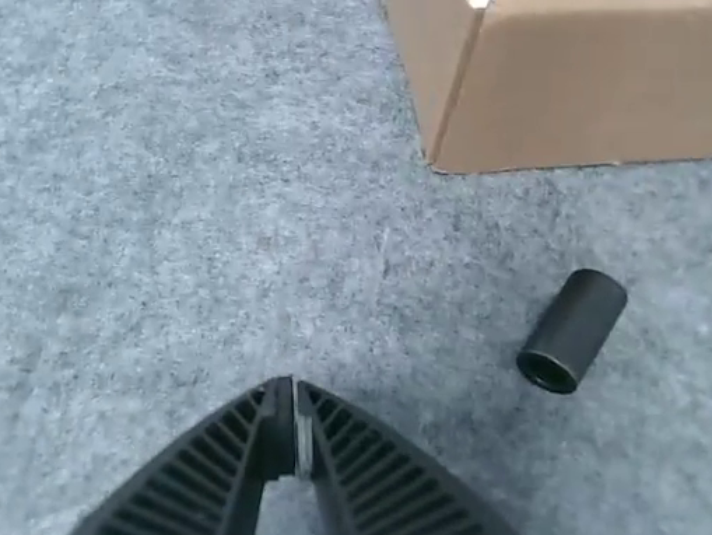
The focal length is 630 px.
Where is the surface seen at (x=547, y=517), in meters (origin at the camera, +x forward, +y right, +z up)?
(0.168, 0.051, -0.066)

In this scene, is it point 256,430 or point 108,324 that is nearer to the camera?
point 256,430

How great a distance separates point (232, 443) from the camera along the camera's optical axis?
0.106 m

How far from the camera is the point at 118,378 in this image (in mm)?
172

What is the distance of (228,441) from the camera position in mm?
107

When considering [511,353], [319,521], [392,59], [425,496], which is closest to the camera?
[425,496]

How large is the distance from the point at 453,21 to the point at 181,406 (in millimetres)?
128

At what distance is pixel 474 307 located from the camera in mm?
195

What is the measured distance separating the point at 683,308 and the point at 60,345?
0.618ft

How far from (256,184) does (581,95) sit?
10.3 centimetres

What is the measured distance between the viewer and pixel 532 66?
0.179 meters

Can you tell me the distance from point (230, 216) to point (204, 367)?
0.051 meters

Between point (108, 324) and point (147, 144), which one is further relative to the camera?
point (147, 144)

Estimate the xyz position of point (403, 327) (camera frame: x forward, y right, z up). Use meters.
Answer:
(0.190, 0.014, -0.018)

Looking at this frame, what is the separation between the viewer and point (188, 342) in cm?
17.9

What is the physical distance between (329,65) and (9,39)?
0.116 m

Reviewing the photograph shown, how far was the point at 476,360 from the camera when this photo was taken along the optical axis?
0.187 m

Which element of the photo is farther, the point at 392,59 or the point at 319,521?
the point at 392,59

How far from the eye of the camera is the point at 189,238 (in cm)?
19.5

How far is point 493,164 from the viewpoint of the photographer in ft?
0.713

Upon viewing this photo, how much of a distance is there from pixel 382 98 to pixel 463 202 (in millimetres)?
51

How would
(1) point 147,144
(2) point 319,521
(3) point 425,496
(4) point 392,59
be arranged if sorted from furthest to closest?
(4) point 392,59, (1) point 147,144, (2) point 319,521, (3) point 425,496

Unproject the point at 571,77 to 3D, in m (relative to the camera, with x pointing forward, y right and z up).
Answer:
(0.185, 0.061, 0.054)
